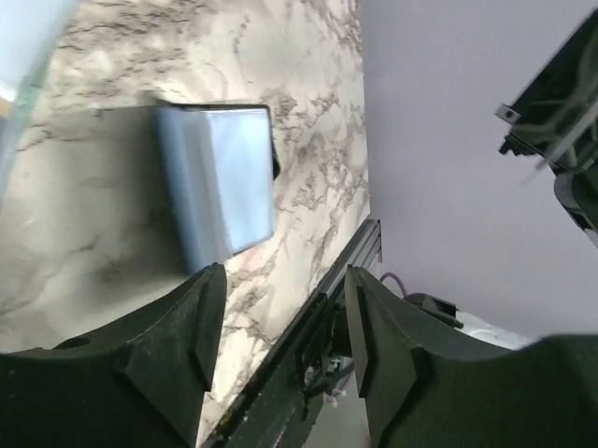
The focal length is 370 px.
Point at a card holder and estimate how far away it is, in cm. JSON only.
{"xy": [225, 187], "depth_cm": 23.7}
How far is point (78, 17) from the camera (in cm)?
15.4
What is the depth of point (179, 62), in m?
0.212
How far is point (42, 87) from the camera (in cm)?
14.2
